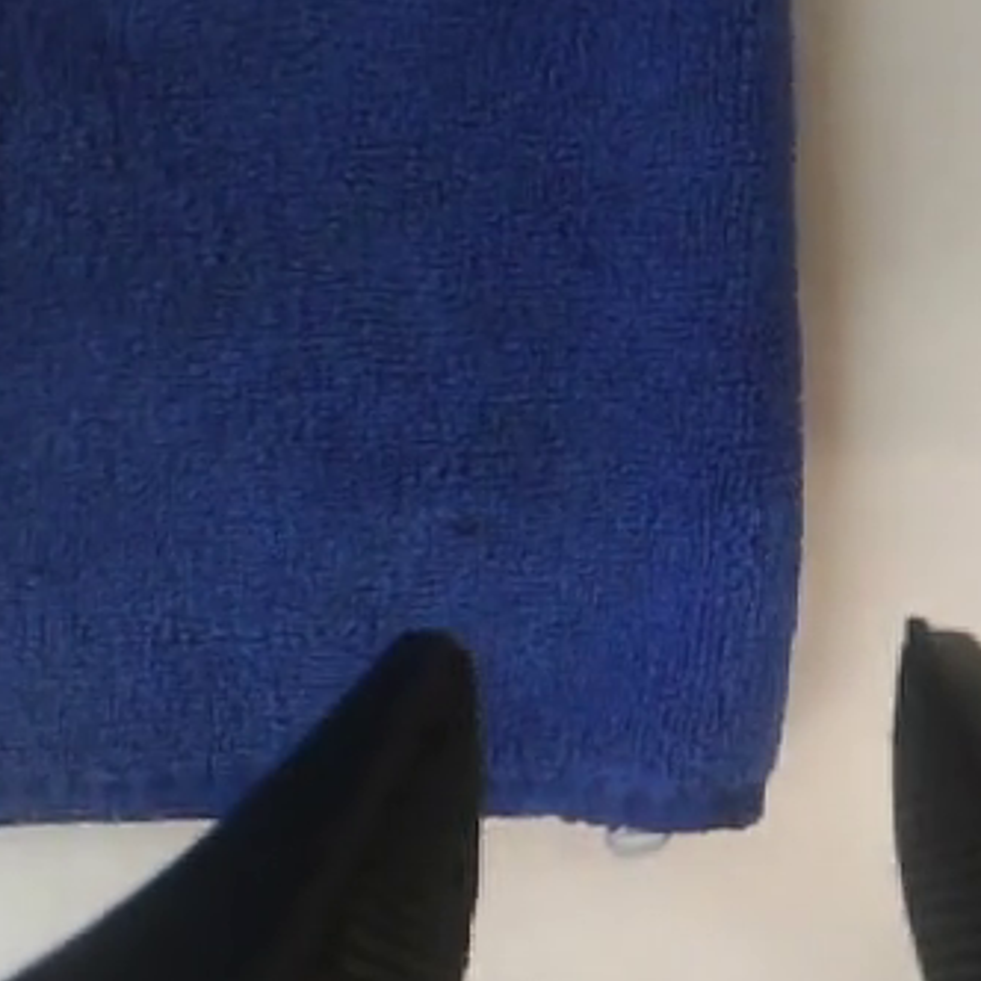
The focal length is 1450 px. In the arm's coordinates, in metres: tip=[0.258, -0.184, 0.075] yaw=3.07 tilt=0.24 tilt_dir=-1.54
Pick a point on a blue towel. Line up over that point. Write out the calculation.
Blue towel: pixel (261, 243)
Spot straight below the gripper: (690, 568)
Error right in the image ~ -0.051 m
Error up in the image ~ 0.037 m
Image right, in the arm's axes = (cos(yaw), sin(yaw)) = (cos(3.07), sin(3.07)) = (-0.997, 0.072)
Image up, in the arm's axes = (-sin(yaw), cos(yaw)) = (-0.072, -0.997)
Move = error right * image right + error up * image up = -0.051 * (-0.997, 0.072) + 0.037 * (-0.072, -0.997) = (0.048, -0.041) m
New position = tip + move = (0.258, -0.184) + (0.048, -0.041) = (0.306, -0.225) m
Distance to move = sqrt(0.048**2 + (-0.041)**2) = 0.063 m
Already lined up (within 0.02 m)? 0.063 >= 0.02, so no
